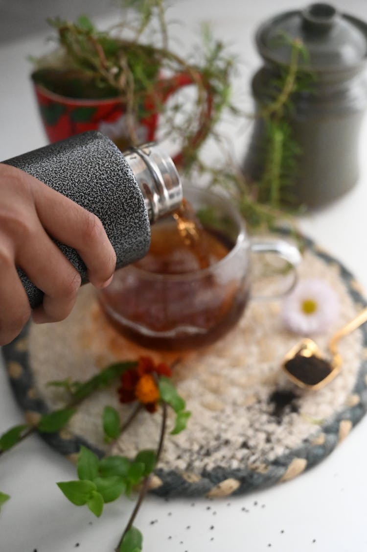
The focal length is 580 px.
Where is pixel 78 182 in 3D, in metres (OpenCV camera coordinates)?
(-0.06, -0.05, 0.34)

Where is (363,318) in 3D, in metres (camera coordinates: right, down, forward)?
(0.17, 0.04, 0.54)

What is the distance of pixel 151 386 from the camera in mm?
445

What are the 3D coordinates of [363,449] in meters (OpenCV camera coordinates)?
(0.14, 0.14, 0.46)

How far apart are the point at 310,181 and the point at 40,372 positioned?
1.14ft

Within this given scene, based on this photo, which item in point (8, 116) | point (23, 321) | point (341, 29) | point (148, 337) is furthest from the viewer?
point (8, 116)

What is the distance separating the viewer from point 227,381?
0.49 meters

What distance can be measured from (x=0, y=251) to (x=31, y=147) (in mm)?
474

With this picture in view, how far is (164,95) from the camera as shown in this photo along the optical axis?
0.60 m

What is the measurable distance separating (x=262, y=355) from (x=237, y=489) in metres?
0.13

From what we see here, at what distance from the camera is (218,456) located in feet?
1.44

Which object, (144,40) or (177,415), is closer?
(177,415)

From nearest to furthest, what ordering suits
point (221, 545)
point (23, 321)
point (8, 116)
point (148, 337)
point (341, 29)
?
1. point (23, 321)
2. point (221, 545)
3. point (148, 337)
4. point (341, 29)
5. point (8, 116)

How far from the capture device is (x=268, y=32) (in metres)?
0.57

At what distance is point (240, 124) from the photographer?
789 millimetres

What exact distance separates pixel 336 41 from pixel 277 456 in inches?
15.2

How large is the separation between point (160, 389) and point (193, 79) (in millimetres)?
288

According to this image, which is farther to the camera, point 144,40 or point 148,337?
point 144,40

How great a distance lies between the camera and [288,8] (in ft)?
3.31

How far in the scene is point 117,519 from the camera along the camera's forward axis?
41 centimetres

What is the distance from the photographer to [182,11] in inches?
38.4

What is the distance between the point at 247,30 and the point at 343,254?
498 mm

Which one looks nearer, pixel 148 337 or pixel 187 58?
pixel 148 337
